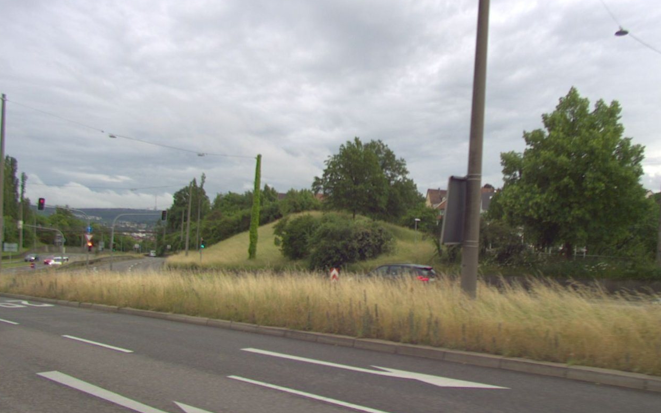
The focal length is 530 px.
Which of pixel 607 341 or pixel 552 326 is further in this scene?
pixel 552 326

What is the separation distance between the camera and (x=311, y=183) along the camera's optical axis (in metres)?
62.7

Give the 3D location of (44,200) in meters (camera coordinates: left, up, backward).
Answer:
(24.11, 0.43, -46.21)

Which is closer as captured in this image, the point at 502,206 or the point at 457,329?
the point at 457,329

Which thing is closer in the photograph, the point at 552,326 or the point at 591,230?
the point at 552,326

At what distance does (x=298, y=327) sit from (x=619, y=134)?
1023 inches

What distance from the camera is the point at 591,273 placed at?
2794cm

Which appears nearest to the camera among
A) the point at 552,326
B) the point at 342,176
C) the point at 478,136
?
the point at 552,326

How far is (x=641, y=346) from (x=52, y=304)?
18945 millimetres

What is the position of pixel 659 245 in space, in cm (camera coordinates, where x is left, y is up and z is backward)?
(-2079, -235, -3228)

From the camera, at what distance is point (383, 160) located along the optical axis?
219 feet

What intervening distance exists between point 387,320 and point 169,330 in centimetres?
517

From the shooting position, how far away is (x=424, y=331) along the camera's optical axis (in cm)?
950

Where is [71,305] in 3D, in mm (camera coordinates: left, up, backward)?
(9211, -3450, -19125)

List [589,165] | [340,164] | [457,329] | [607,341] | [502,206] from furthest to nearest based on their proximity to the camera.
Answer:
1. [502,206]
2. [340,164]
3. [589,165]
4. [457,329]
5. [607,341]

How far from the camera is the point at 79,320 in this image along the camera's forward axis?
13955 millimetres

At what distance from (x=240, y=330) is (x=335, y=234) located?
30384 millimetres

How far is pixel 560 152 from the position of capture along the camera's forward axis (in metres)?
29.2

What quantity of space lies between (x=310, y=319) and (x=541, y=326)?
189 inches

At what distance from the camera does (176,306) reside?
1501 cm

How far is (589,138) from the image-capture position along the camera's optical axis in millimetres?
27655

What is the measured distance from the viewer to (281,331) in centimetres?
1132

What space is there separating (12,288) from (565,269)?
28.2 meters
